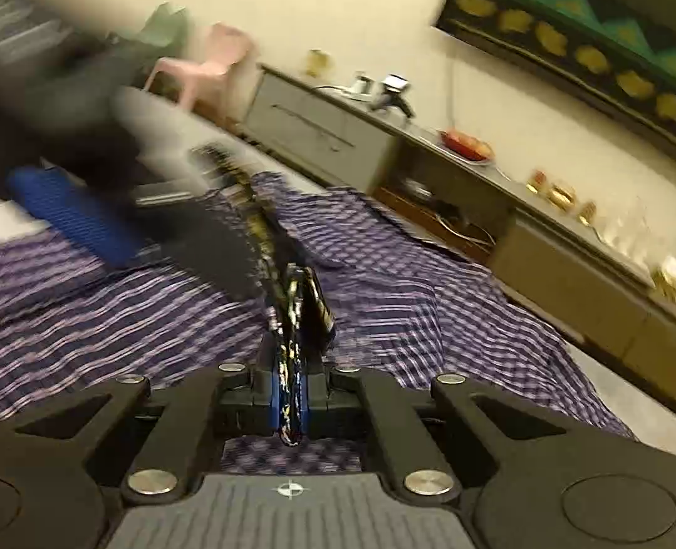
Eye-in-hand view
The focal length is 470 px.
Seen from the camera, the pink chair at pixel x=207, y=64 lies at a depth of 2.21 m.
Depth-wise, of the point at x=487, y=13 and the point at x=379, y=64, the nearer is the point at x=487, y=13.
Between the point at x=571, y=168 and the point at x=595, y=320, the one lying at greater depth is the point at x=571, y=168.
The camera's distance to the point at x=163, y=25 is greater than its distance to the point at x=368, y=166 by 0.63 m.
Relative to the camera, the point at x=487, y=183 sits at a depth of 1.51 m.
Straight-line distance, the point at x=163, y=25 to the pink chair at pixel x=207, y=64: 0.47 m.
